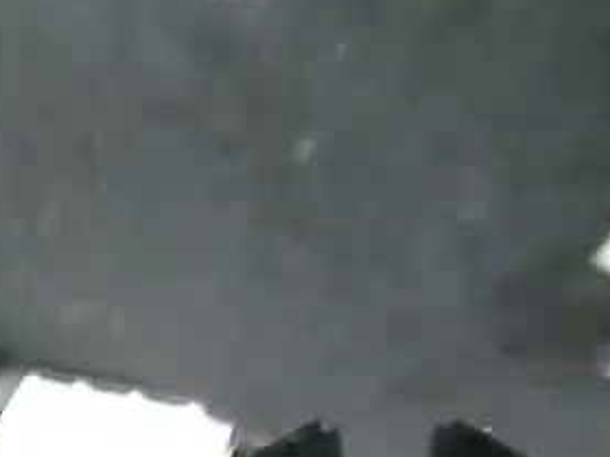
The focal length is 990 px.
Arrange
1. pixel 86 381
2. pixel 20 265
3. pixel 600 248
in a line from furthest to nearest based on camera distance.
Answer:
pixel 86 381 → pixel 20 265 → pixel 600 248

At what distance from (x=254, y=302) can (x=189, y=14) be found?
0.058 meters

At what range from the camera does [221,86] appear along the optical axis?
11.6 centimetres

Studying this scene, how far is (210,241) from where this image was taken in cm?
14.6

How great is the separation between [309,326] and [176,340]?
34 mm

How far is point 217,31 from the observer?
0.108 metres

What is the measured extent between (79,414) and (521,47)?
15.4 centimetres

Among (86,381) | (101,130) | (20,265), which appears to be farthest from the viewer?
(86,381)

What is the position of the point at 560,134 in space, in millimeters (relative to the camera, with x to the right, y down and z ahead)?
(26, -9, 99)

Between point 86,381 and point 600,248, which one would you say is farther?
point 86,381

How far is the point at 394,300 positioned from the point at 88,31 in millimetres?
52

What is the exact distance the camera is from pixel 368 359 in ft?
0.507

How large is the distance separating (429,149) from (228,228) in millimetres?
40

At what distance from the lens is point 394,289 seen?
135 millimetres

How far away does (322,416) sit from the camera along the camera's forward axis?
181 mm

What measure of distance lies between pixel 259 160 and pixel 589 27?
0.049 m

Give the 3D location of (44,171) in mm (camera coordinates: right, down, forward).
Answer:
(-37, -8, 148)

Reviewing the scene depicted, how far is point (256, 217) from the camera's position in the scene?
0.135 m

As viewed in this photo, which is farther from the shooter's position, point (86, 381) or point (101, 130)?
point (86, 381)

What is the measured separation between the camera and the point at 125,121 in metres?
0.129

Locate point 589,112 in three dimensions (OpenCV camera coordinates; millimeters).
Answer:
(27, -11, 95)

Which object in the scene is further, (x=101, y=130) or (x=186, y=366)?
(x=186, y=366)

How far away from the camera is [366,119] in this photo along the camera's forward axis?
0.110m
